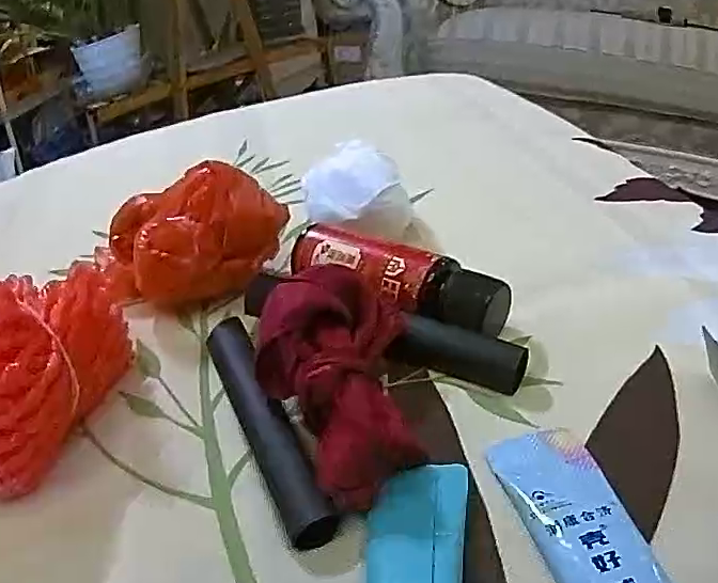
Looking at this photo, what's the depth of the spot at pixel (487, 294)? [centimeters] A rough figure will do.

around 18 centimeters

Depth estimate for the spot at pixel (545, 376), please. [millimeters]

around 176 millimeters

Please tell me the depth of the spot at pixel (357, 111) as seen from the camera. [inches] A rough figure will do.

around 16 inches

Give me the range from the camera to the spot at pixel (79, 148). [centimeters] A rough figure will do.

around 155 centimeters

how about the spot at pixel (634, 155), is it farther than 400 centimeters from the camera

no

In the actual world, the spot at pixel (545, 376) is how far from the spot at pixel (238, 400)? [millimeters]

around 84 millimeters

